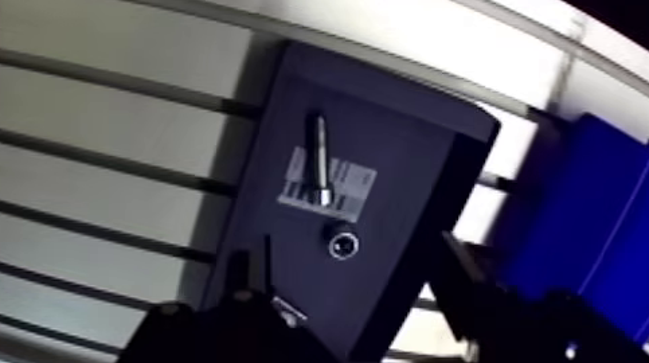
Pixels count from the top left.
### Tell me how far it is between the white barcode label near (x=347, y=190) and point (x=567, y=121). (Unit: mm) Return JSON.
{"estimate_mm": 158}

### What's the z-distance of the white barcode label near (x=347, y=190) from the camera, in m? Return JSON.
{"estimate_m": 0.305}

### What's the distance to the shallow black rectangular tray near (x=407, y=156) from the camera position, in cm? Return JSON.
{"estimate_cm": 30.1}

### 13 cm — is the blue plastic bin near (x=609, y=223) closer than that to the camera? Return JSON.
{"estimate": false}

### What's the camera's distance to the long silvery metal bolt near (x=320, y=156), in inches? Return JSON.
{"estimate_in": 11.2}

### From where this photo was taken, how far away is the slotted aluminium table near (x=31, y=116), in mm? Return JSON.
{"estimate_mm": 267}

